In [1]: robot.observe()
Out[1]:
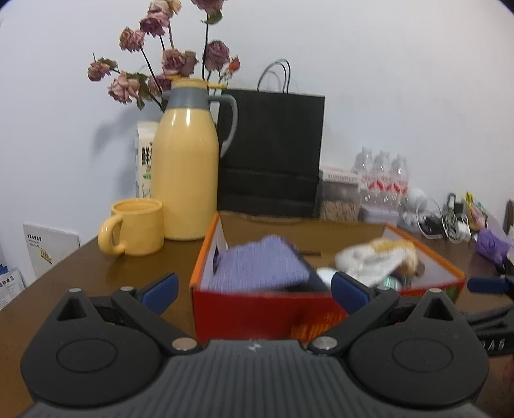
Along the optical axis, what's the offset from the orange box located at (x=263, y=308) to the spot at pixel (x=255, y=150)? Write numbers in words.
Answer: Fourteen inches.
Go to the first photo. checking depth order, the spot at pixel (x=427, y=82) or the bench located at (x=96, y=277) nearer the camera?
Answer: The bench located at (x=96, y=277).
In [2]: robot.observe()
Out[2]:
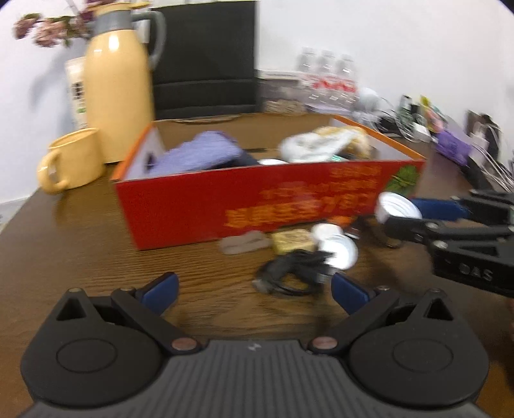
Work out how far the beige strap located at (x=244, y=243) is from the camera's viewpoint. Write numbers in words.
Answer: Eight inches.
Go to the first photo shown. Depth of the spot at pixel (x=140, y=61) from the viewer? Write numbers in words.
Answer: Twenty-three inches.
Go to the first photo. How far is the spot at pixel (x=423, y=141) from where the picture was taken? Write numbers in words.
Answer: Twenty-five inches.
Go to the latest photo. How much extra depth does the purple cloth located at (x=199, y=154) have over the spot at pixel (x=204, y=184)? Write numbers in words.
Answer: Two inches.
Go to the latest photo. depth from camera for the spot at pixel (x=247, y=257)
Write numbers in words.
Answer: Eight inches.
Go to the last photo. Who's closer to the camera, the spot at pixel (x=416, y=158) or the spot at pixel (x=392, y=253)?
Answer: The spot at pixel (x=392, y=253).
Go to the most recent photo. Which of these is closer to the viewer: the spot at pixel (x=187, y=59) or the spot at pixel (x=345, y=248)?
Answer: The spot at pixel (x=345, y=248).
